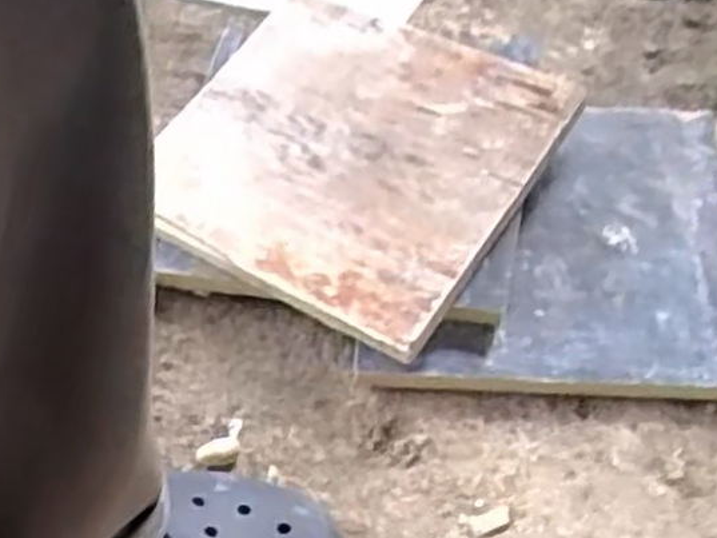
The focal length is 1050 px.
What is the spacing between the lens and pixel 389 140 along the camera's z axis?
74.5 cm

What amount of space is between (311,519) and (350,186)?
24.3cm

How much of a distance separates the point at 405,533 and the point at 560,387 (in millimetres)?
137

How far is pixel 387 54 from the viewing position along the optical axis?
31.64 inches

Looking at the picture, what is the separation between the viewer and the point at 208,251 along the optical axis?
0.691 meters

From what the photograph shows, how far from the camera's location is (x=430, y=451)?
654mm

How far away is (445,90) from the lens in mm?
770

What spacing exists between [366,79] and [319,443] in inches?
11.17

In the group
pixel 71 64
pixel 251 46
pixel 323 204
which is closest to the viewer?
pixel 71 64

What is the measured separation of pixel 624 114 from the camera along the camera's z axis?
32.07 inches

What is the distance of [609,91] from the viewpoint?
34.45 inches

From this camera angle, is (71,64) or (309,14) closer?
(71,64)

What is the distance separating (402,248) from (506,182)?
88 mm

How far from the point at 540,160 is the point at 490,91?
0.258ft

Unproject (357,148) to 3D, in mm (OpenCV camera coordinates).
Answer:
(-1, -85, 743)

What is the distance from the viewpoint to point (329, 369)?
27.08 inches

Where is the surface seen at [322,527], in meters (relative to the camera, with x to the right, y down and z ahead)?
(-0.019, 0.139, 0.562)

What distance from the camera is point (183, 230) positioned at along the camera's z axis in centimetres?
70.1

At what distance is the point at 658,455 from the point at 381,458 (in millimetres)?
167

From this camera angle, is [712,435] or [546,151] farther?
[546,151]

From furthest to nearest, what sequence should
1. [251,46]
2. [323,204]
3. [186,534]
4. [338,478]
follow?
[251,46] → [323,204] → [338,478] → [186,534]

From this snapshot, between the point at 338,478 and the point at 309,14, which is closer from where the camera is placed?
the point at 338,478

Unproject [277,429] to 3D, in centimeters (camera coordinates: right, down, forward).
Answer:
(-5.2, 10.2, 66.1)
